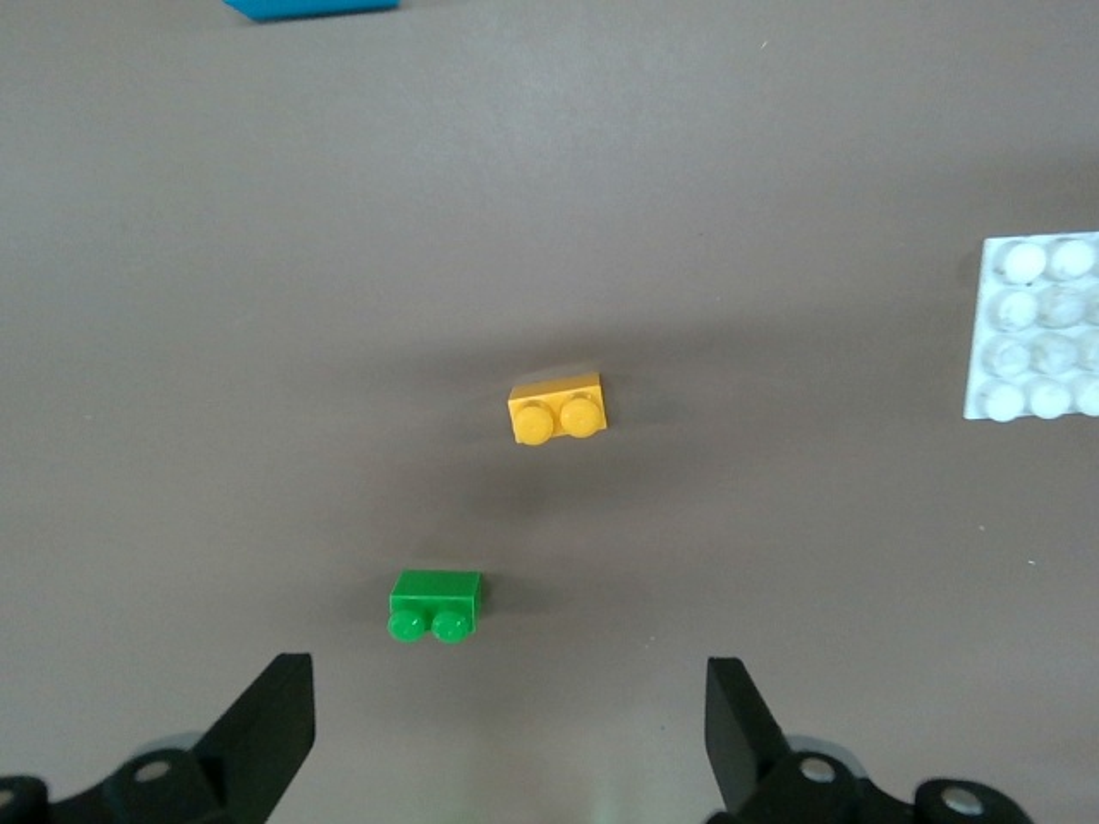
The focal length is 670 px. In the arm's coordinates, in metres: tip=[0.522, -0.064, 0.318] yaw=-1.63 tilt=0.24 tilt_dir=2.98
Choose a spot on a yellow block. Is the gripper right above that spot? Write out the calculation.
Yellow block: at (558, 407)
Spot straight below the gripper: (550, 358)
Gap right in the image ~ 0.006 m
Gap up in the image ~ -0.024 m
Image right, in the arm's axes = (cos(yaw), sin(yaw)) = (cos(-1.63), sin(-1.63)) = (-0.059, -0.998)
Image up, in the arm's axes = (-sin(yaw), cos(yaw)) = (0.998, -0.059)
Move = gap right * image right + gap up * image up = 0.006 * (-0.059, -0.998) + (-0.024) * (0.998, -0.059) = (-0.024, -0.005) m
Target = tip + move = (0.522, -0.064) + (-0.024, -0.005) = (0.498, -0.069) m
Distance to move = sqrt((-0.024)**2 + (-0.005)**2) = 0.025 m
Lined up (within 0.02 m)? 0.025 >= 0.02, so no
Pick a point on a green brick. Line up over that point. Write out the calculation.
Green brick: at (430, 599)
Spot straight below the gripper: (550, 358)
Gap right in the image ~ -0.091 m
Gap up in the image ~ -0.171 m
Image right, in the arm's axes = (cos(yaw), sin(yaw)) = (cos(-1.63), sin(-1.63)) = (-0.059, -0.998)
Image up, in the arm's axes = (-sin(yaw), cos(yaw)) = (0.998, -0.059)
Move = gap right * image right + gap up * image up = -0.091 * (-0.059, -0.998) + (-0.171) * (0.998, -0.059) = (-0.165, 0.101) m
Target = tip + move = (0.522, -0.064) + (-0.165, 0.101) = (0.357, 0.037) m
Distance to move = sqrt((-0.165)**2 + 0.101**2) = 0.193 m
Lined up before moving (within 0.02 m)? 0.193 >= 0.02, so no
